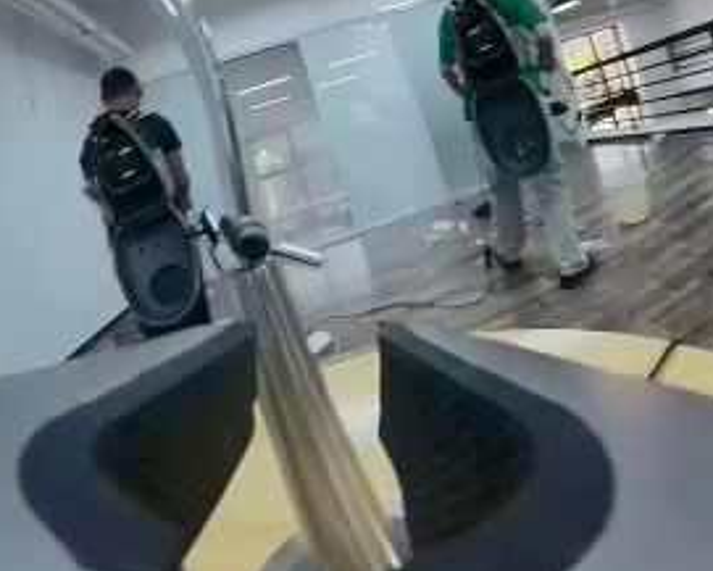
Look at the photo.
**Question:** Need depth of pixel <27, 106> from the camera. (in metres) Leave out the unit.
**Answer:** 2.40

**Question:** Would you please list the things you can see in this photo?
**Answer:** I can see two dark gripper jaws, a long shiny pole between them, a yellow surface, two people wearing backpack-like gear, a wood-look floor with a cable on it, glass panels, and a dark railing.

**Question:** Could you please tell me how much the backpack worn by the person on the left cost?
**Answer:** I'm sorry, but the photo can't show what that backpack cost, so I can't tell.

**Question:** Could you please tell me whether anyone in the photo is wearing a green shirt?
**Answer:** Yes, the person on the right is wearing a green shirt.

